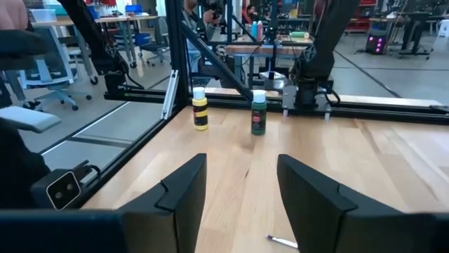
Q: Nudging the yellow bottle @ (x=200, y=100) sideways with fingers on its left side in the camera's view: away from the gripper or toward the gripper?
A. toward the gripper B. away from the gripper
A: A
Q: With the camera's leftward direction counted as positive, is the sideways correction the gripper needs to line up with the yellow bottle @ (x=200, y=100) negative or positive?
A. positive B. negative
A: A
